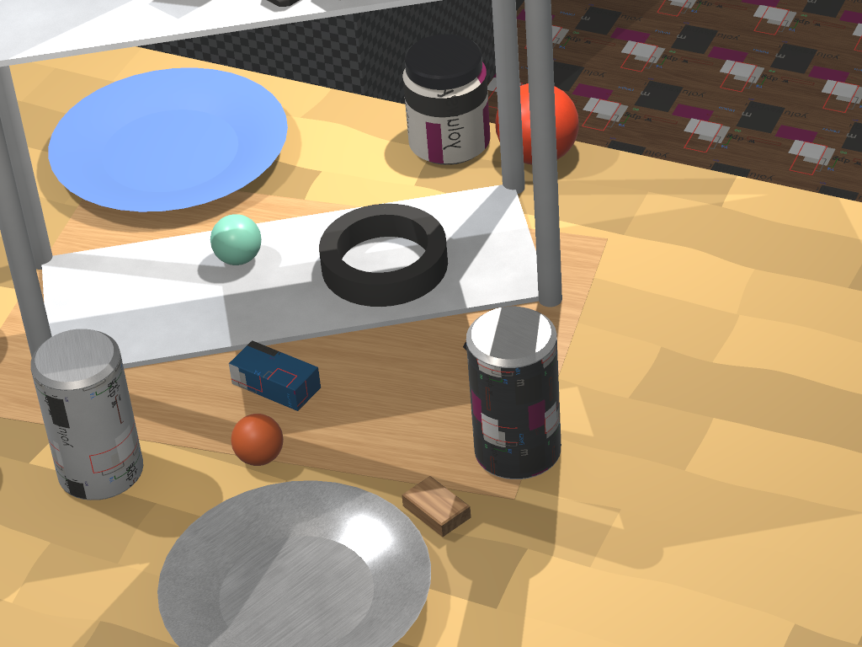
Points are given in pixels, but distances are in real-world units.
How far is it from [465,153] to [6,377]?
1.477ft

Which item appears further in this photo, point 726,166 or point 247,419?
point 726,166

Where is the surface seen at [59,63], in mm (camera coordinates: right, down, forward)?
(-355, -248, 2165)

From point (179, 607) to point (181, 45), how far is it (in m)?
1.829

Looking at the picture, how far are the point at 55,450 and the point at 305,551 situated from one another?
0.671ft

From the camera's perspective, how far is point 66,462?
5.551 feet

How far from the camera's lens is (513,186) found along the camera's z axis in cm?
195.9

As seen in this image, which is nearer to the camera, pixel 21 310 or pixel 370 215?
pixel 21 310

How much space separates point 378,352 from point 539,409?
0.208m

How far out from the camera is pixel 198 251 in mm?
1926

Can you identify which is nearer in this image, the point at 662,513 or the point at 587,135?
the point at 662,513

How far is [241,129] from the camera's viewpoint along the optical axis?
2053 millimetres

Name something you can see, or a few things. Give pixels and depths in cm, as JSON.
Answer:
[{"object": "can", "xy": [87, 414], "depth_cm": 165.5}, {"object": "plate", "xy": [295, 570], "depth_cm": 164.4}]

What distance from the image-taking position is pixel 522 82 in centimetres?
367.6

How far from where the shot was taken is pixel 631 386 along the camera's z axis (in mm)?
1773

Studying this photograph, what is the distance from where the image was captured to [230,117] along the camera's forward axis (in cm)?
206.9

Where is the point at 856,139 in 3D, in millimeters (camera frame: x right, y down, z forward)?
(658, -284, 3504)

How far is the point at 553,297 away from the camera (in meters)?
1.844
